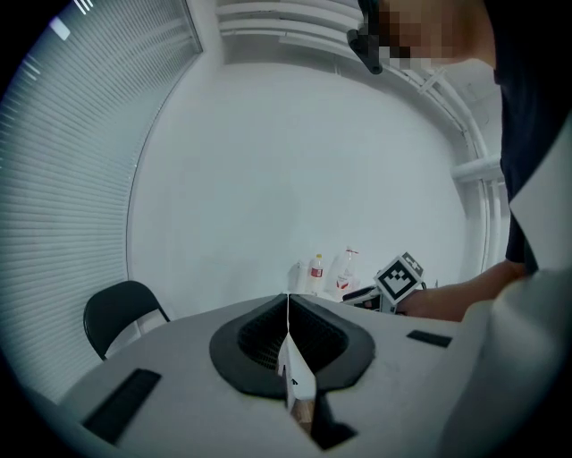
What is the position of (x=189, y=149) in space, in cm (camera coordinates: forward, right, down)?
(73.3, -67.9, -54.4)

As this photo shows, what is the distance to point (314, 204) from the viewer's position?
80.3 centimetres

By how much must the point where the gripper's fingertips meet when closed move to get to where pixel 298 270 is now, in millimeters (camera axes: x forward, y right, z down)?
(615, 56, 181)

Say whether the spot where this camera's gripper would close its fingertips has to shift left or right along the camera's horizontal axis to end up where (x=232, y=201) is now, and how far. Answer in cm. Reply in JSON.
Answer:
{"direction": "left", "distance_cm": 33.0}

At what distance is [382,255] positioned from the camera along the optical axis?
84.1cm

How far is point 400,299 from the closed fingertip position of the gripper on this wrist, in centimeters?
22.7

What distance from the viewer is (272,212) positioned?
2.555 ft

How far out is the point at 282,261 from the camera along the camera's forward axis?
2.568ft

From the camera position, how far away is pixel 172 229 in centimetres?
71.2

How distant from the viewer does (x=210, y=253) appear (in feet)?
2.424

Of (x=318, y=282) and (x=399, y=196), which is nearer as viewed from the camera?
(x=318, y=282)

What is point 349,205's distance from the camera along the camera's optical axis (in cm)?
82.4

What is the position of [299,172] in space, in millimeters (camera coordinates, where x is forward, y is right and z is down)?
(800, 78, -350)

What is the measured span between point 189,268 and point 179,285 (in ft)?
0.516

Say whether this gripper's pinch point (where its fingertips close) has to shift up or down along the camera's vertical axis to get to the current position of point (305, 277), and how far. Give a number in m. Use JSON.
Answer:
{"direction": "down", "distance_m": 0.228}

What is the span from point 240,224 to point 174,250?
482 millimetres

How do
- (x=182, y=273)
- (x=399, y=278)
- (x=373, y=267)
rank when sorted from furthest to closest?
(x=373, y=267), (x=182, y=273), (x=399, y=278)

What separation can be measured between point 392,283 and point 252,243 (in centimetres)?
68.9

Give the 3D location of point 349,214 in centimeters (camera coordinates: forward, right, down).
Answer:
(82.3, 40.4, -9.1)

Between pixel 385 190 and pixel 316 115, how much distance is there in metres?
0.761

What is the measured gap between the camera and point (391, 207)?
0.856m

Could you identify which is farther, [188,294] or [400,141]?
[400,141]

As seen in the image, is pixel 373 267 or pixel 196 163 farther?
pixel 373 267

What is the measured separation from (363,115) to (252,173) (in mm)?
1076

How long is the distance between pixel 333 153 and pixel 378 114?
0.759 metres

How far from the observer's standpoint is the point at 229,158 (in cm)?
76.2

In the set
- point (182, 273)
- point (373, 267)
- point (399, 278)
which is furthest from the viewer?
point (373, 267)
